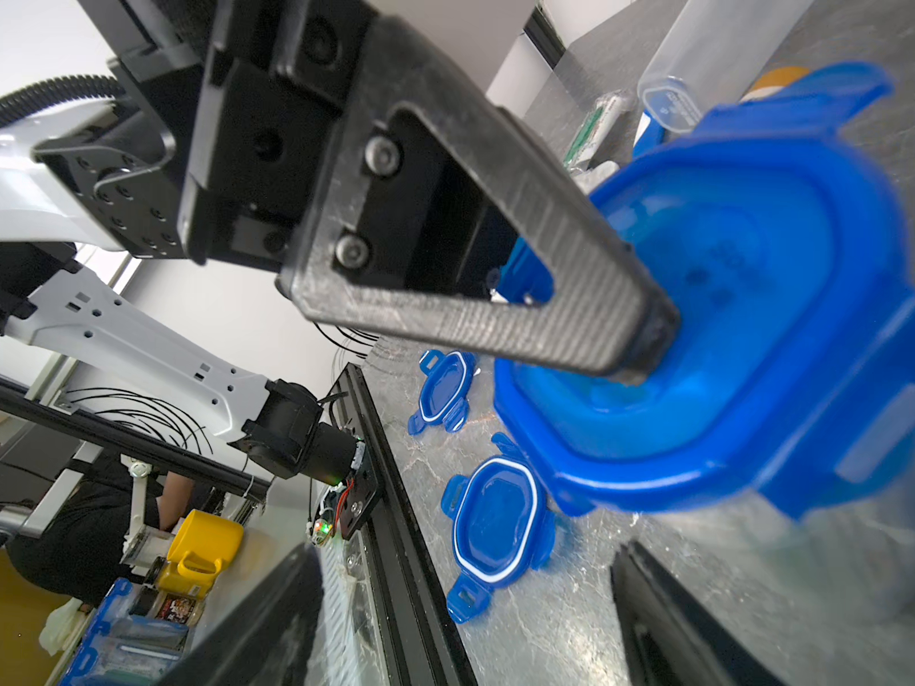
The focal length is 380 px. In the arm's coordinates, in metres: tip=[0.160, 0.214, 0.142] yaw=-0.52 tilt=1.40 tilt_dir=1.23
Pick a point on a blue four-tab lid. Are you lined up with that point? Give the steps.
Blue four-tab lid: pixel (763, 284)
Spot straight below the gripper: (715, 664)
Offset right in the picture ≈ 0.081 m
Offset up in the picture ≈ 0.015 m
Picture right, in the arm's axes = (cos(yaw), sin(yaw)) = (cos(-0.52), sin(-0.52)) = (0.868, -0.497)
Picture up, in the arm's axes = (-sin(yaw), cos(yaw)) = (0.497, 0.868)
Move = offset right × picture right + offset up × picture up = 0.081 × (0.868, -0.497) + 0.015 × (0.497, 0.868) = (0.078, -0.027) m
New position = tip + move = (0.160, 0.214) + (0.078, -0.027) = (0.238, 0.187) m
Length of the move = √(0.078² + (-0.027)²) = 0.083 m
Lined up (within 0.02 m)? 0.083 ≥ 0.02, so no
